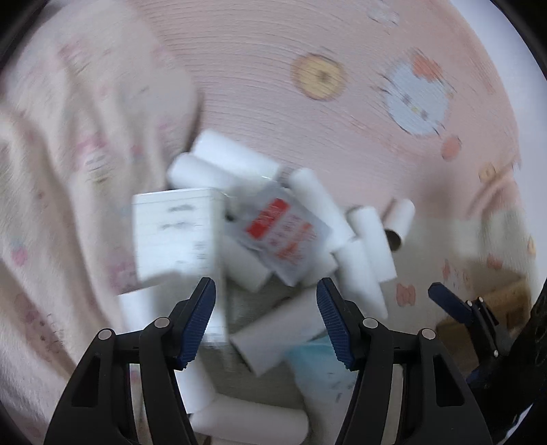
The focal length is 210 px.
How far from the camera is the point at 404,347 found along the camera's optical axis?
2.38 inches

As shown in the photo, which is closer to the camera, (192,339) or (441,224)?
(192,339)

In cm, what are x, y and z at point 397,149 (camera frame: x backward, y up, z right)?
(-29.5, 13.4, 22.2)

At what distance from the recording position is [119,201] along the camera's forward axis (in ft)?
0.43

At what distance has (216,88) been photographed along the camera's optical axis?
8.00 inches

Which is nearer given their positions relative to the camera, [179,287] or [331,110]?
[179,287]

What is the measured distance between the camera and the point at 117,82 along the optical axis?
0.11 metres

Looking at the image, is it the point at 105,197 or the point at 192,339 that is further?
the point at 105,197

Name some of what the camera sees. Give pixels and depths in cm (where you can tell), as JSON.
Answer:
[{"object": "crumpled pale pink quilt", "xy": [68, 170]}, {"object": "pink Hello Kitty blanket", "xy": [274, 85], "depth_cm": 20.6}, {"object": "cardboard box", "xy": [496, 308]}, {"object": "red label", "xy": [284, 232], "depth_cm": 18.1}, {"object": "white box", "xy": [174, 232], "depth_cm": 15.5}, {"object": "light blue pouch", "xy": [321, 373], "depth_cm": 13.4}]

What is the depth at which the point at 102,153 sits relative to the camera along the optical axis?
0.374 feet

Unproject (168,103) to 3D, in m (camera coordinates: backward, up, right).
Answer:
(-0.165, 0.124, -0.101)

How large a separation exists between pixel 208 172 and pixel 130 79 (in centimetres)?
12.4

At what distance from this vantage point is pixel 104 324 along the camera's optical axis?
0.10 metres

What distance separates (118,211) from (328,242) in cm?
19.0

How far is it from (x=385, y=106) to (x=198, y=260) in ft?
1.04

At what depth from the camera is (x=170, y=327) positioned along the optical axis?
0.07 metres

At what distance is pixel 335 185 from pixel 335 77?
158 mm

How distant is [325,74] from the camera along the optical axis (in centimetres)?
20.0
